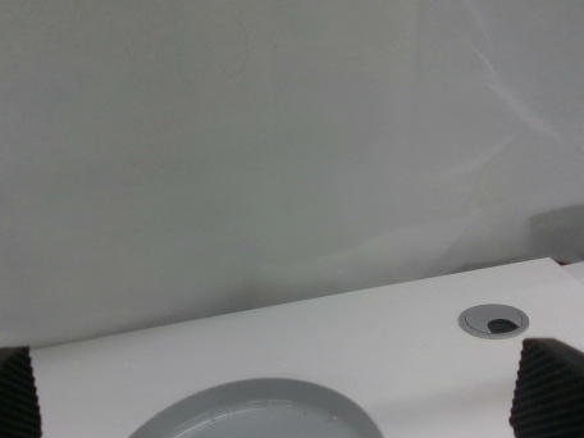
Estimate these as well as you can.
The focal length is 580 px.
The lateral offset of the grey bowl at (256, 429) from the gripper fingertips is 7 millimeters to the left.
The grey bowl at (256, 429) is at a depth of 418 millimeters.
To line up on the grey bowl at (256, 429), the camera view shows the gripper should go down.
